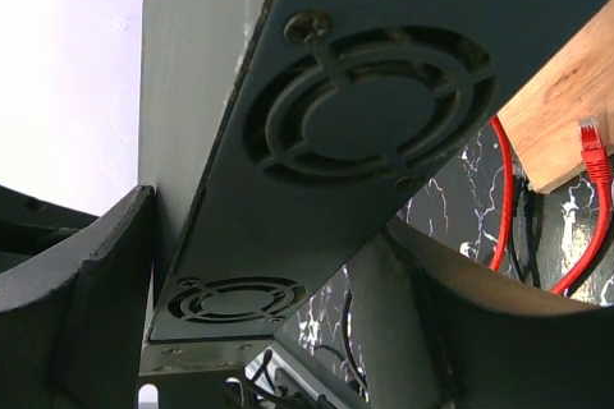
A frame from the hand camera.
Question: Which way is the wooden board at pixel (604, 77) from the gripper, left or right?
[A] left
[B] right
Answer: B

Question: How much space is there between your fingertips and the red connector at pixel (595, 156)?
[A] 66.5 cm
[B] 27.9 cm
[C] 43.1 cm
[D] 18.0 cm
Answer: B

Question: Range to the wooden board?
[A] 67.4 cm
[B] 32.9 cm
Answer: B

